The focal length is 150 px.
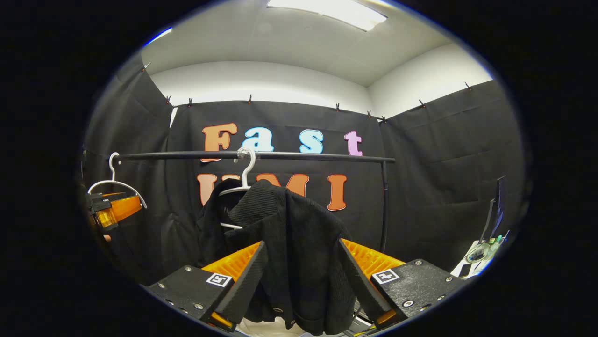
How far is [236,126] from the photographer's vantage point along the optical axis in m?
1.07

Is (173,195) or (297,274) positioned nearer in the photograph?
(297,274)

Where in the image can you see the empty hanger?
(113, 181)

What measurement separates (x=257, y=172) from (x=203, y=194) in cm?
45.2

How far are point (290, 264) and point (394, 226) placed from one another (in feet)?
4.59

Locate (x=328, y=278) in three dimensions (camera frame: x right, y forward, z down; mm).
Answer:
(48, 191, 206)

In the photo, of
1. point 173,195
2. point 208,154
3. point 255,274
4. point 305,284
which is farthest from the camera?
point 173,195

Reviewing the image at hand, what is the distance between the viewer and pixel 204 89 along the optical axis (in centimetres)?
156.9

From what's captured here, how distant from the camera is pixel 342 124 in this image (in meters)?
1.36

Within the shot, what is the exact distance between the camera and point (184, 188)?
0.90m

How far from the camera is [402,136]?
51.40 inches

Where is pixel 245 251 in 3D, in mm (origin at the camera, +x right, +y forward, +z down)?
(-51, 114, 83)

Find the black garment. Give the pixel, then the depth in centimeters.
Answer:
[290, 244], 23.2 centimeters

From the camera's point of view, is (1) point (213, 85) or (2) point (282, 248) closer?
(2) point (282, 248)

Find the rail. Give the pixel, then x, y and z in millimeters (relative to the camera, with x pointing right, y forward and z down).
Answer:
(304, 156), at (11, 354, -44)

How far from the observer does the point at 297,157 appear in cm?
35.0

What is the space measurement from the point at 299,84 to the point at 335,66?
95.1 cm

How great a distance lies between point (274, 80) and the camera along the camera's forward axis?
2.08m

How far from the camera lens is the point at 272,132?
3.720 ft

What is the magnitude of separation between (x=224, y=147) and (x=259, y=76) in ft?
6.26
